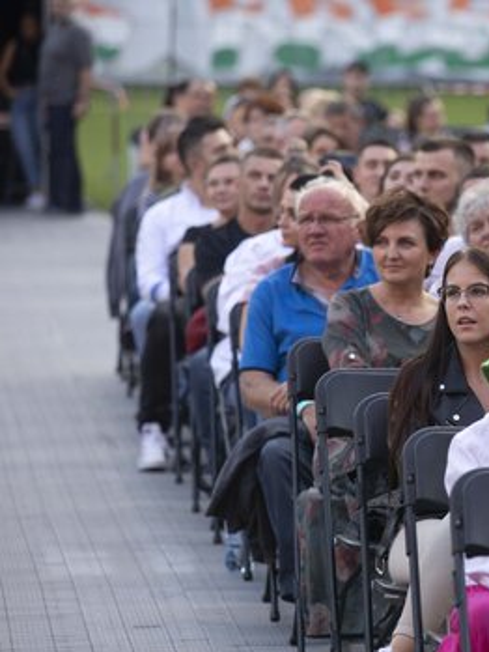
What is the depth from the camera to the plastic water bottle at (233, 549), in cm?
1986.7
